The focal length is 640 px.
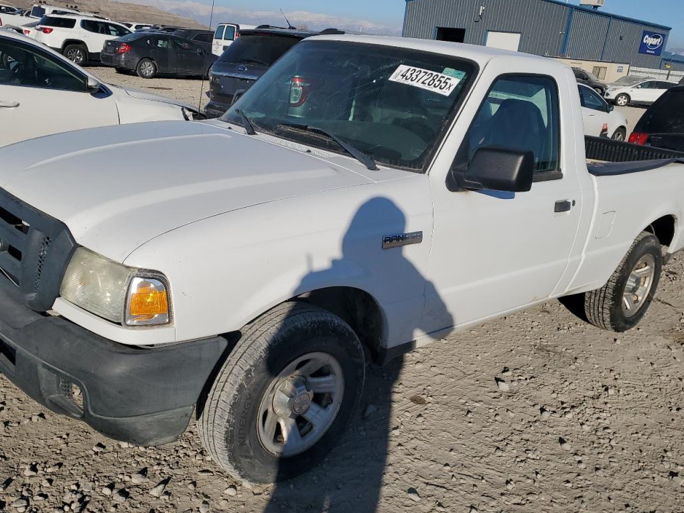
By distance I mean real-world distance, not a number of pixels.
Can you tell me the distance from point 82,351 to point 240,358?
22.9 inches

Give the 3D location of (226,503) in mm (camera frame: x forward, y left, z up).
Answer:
(2795, 508, -1090)

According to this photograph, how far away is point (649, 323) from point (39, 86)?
6.23 m

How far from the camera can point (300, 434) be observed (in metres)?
2.99

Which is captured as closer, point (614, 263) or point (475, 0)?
point (614, 263)

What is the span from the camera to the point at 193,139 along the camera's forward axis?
3385 mm

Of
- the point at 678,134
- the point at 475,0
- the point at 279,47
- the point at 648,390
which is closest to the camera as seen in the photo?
the point at 648,390

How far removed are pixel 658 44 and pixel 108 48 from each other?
1629 inches

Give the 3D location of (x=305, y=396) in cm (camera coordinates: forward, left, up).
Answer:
(284, 16, -62)

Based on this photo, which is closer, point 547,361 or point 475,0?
point 547,361

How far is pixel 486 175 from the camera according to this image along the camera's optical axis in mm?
2973

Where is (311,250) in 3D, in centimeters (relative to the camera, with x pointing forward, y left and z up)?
(264, 12, 2)

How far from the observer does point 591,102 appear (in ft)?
45.2

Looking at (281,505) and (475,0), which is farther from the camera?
(475,0)

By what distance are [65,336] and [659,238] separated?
467 centimetres

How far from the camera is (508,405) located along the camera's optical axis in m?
3.90

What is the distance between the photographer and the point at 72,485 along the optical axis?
9.13ft

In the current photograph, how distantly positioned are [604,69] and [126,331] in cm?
4430

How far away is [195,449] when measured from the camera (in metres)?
3.14

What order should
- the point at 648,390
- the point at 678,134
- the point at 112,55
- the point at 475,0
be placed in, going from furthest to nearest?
1. the point at 475,0
2. the point at 112,55
3. the point at 678,134
4. the point at 648,390

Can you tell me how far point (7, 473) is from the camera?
280 centimetres

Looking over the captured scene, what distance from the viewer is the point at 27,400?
3333 mm

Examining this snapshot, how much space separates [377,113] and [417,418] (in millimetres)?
1708
